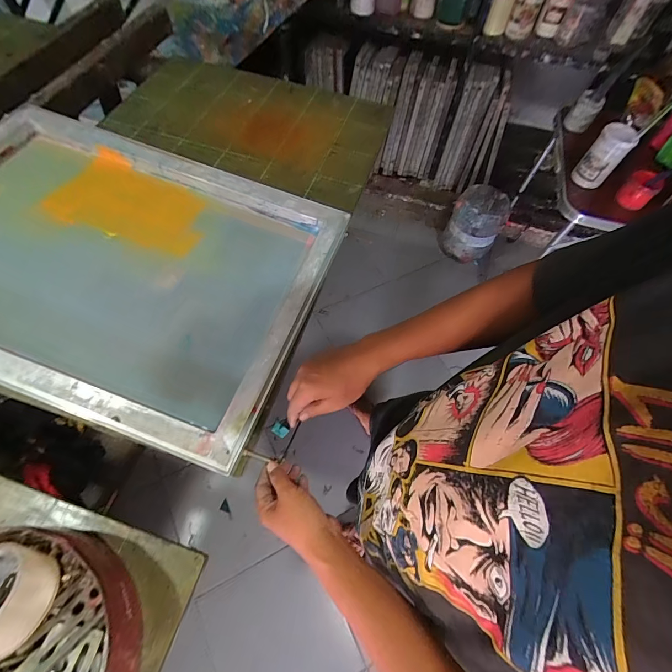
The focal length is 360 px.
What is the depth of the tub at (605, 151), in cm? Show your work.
Edges: (629, 125), (575, 184)
Real span ≈ 23.3 cm
Span in the image = sqrt((629 - 575)^2 + (184 - 125)^2) = 80 px
Distance = focal length * real span / span in the image = 360 * 23.3 / 80 = 104.8 cm
